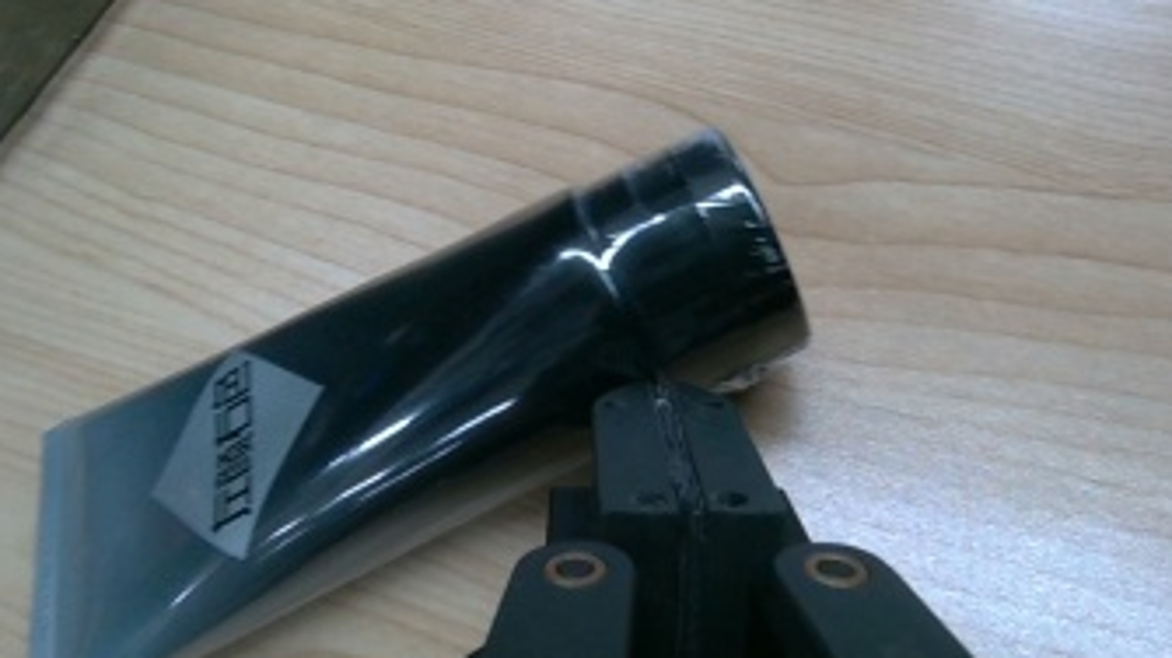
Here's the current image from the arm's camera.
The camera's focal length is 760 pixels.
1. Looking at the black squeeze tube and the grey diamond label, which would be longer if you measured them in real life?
The black squeeze tube
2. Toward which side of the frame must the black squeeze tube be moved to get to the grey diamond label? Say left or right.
Left
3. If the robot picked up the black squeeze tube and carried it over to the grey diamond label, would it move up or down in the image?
Down
